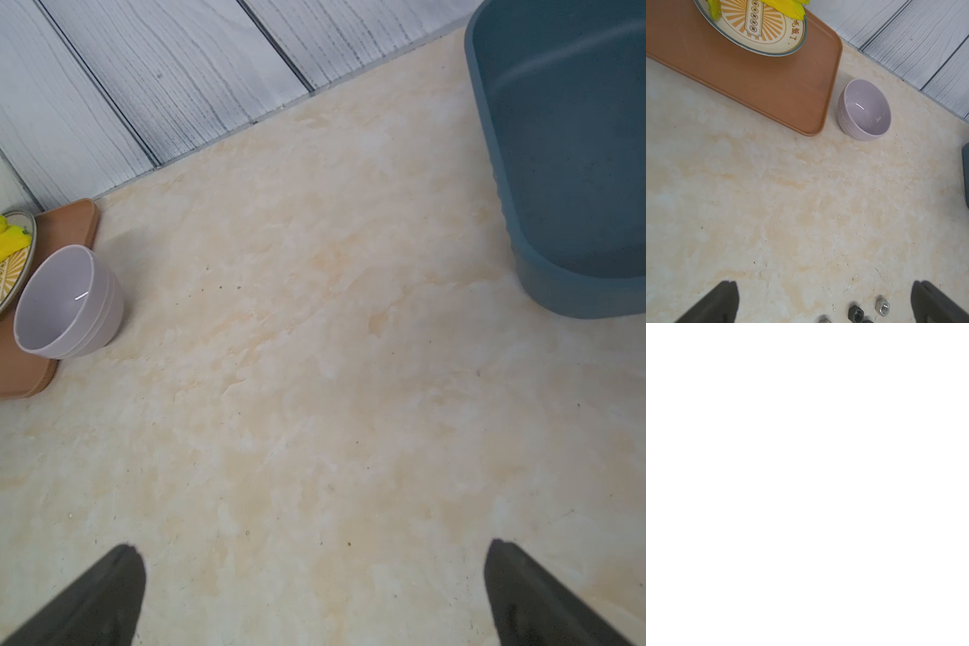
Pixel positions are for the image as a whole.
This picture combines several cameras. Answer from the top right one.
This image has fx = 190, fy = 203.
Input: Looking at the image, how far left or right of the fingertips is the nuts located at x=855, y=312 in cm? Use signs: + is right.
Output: 6.3
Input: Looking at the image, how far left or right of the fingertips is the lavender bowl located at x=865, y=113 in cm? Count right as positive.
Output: 9.9
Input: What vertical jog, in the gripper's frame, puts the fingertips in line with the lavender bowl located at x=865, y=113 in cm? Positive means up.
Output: 2.4
